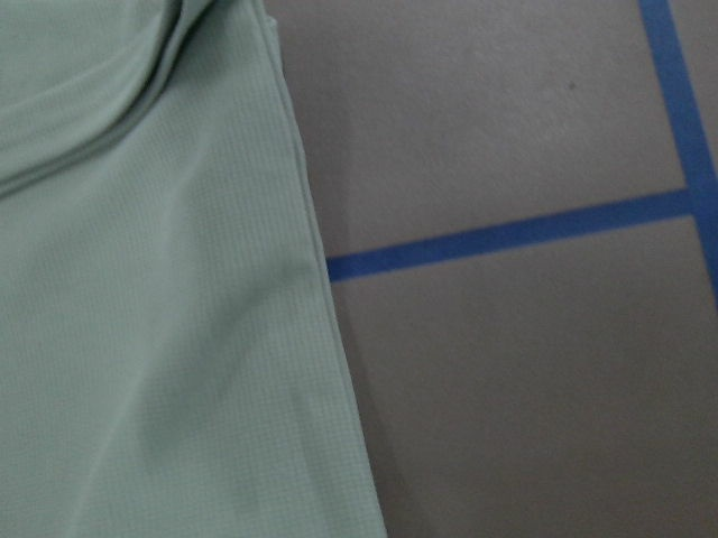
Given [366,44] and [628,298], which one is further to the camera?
[366,44]

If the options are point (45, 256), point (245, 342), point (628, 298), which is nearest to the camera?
point (628, 298)

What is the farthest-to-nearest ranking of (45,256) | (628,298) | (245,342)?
(45,256)
(245,342)
(628,298)

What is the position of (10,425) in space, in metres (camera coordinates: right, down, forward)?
(-0.147, 0.067, 0.217)

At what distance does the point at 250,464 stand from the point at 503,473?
91 millimetres

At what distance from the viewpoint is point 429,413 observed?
18.7cm

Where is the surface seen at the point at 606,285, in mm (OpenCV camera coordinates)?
(85, 6, 180)

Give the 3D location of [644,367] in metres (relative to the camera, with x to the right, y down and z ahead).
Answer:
(0.096, 0.034, 0.174)

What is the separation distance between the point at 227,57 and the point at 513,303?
15.1 cm

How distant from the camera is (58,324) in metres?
0.218

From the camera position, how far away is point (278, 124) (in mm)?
207

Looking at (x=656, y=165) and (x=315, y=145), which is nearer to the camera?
(x=656, y=165)

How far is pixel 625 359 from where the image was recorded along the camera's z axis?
0.176m

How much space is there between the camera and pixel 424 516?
18.2 cm

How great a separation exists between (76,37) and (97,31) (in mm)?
11

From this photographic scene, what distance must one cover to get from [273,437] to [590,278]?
128mm

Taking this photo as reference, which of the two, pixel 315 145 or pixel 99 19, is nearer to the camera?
pixel 315 145

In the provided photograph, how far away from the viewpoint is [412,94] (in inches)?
8.08

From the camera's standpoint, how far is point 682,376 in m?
0.171

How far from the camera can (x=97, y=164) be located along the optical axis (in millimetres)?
227

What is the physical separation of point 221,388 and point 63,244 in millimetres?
96

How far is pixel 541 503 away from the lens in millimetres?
175

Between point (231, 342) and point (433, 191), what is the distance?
9.6 cm
